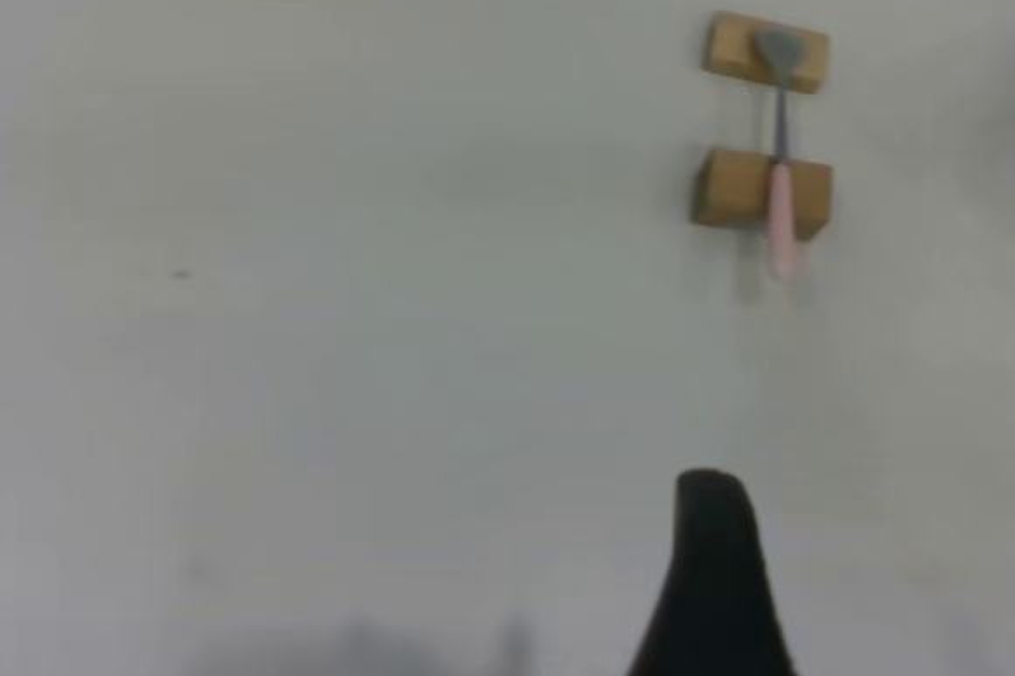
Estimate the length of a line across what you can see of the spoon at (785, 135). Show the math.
Actual size ≈ 13.1 cm
Endpoints: (778, 29), (795, 270)
Size in the image = sqrt((795 - 778)^2 + (270 - 29)^2) = 242 px
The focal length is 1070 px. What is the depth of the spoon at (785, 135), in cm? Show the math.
Distance = focal length * actual size / size in the image = 1070 * 13.1 / 242 = 57.9 cm
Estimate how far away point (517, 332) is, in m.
0.510
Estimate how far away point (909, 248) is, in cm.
55.0
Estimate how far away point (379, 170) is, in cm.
53.2
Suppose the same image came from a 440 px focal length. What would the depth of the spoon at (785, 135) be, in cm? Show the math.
Distance = focal length * actual size / size in the image = 440 * 13.1 / 242 = 23.8 cm
